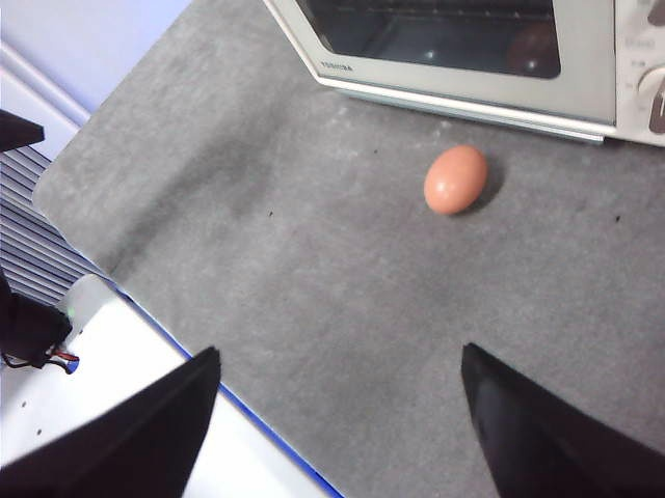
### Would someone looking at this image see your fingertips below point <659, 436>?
no

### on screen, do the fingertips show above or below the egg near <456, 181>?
below

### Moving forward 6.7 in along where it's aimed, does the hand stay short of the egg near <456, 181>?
yes

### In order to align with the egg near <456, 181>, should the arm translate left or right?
right

